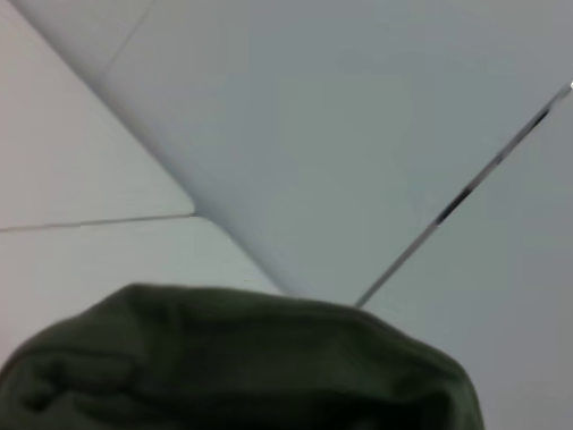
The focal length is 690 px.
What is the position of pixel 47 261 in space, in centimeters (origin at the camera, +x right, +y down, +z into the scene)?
(-16.6, 3.2, 48.3)

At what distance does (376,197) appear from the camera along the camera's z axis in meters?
0.653

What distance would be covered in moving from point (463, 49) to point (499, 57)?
1.27 inches

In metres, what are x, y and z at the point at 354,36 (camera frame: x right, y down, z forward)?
(0.064, -0.168, 0.653)

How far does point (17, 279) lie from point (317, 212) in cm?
31.0

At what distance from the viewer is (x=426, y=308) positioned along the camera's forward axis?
0.640 meters

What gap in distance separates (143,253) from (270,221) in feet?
0.538

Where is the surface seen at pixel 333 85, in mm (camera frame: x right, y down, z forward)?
(45, -125, 665)

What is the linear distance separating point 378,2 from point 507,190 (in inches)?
8.22

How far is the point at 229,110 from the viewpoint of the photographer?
2.340 feet

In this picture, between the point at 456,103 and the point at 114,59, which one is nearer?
the point at 456,103

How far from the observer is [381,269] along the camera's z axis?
0.656 metres

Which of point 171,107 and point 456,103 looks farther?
point 171,107

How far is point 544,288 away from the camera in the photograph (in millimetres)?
596

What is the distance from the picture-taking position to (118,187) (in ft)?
2.099

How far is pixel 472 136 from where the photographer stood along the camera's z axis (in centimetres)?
61.3

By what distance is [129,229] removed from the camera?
594 millimetres

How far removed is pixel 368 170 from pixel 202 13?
24.3cm

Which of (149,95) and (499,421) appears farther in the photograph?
(149,95)

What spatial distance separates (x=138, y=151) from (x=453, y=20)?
343 mm

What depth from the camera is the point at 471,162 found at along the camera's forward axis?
2.017ft
